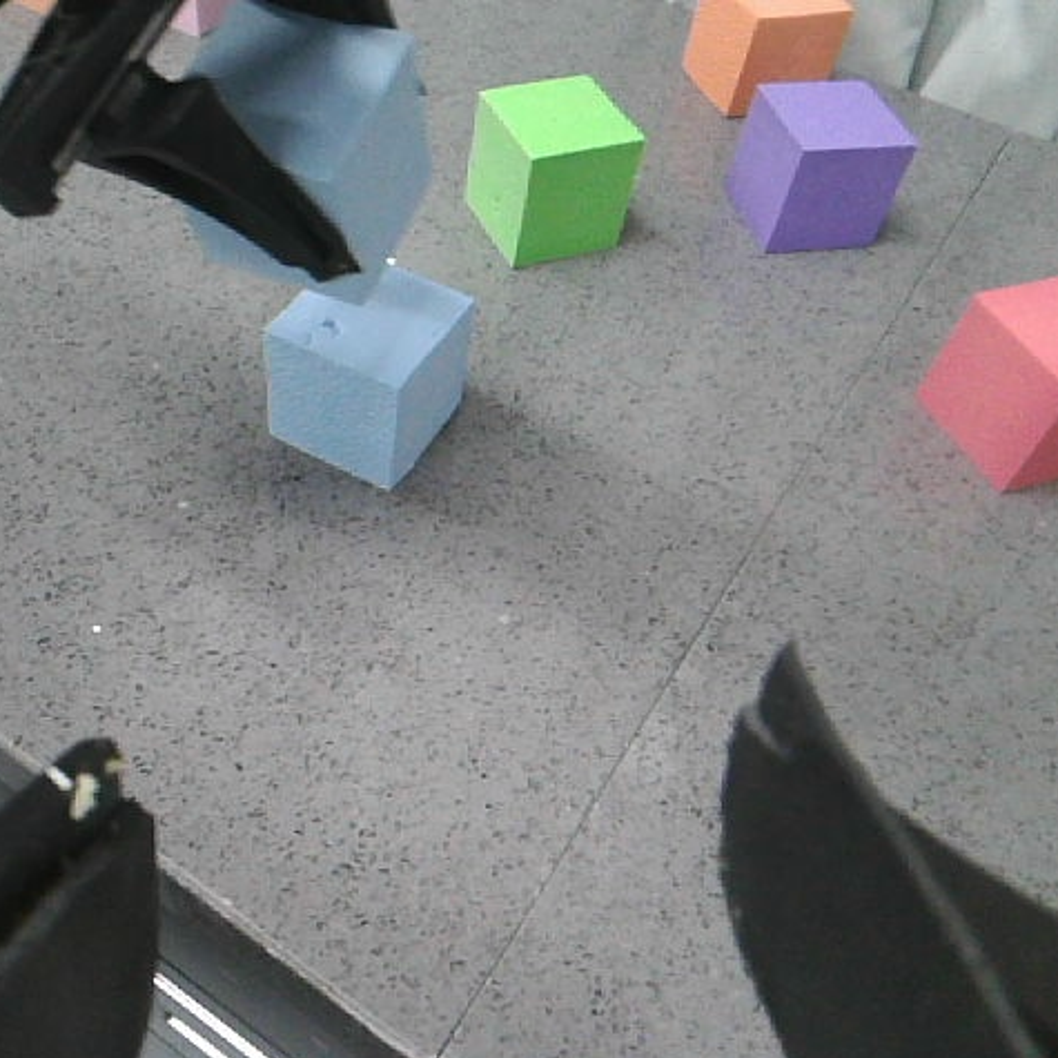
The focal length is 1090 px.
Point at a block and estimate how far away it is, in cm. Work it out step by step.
Location: (1025, 388)
Edges: (1009, 288), (1048, 480)
Span in pixels = sqrt((1048 - 1009)^2 + (480 - 288)^2) = 196 px
Physical span ≈ 8.3 cm
Distance = focal length * physical span / span in pixels = 1090 * 8.3 / 196 = 46.2 cm
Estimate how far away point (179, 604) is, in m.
0.403
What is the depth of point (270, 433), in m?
0.460
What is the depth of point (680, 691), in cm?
39.5
